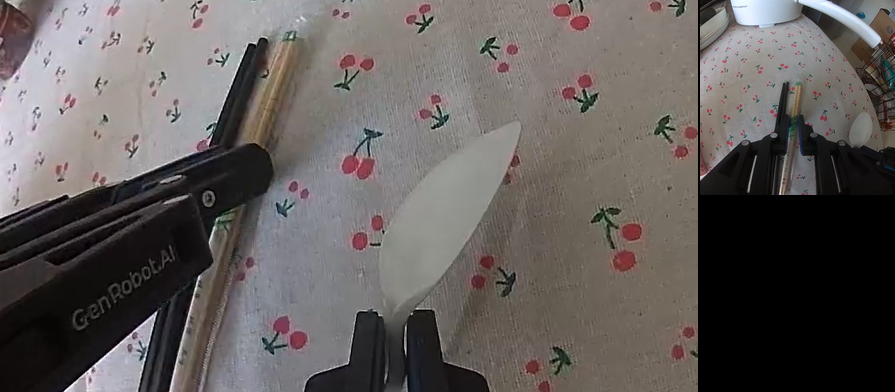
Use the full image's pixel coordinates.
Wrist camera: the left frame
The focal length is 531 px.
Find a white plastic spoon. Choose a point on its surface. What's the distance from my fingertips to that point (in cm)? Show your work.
Where the fingertips would meet: pixel (402, 338), depth ≈ 12.9 cm
White plastic spoon: pixel (445, 214), depth ≈ 13.7 cm
Ahead = object depth - fingertip depth = 13.7 - 12.9 = 0.8 cm
Right of the fingertips ≈ 1.1 cm
Down from the fingertips ≈ -3.1 cm
Total distance = √(ahead² + right² + down²) = √(0.8² + 1.1² + (-3.1)²) = 3.4 cm
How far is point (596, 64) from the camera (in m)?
0.15
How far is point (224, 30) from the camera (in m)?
0.23
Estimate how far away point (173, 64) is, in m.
0.23
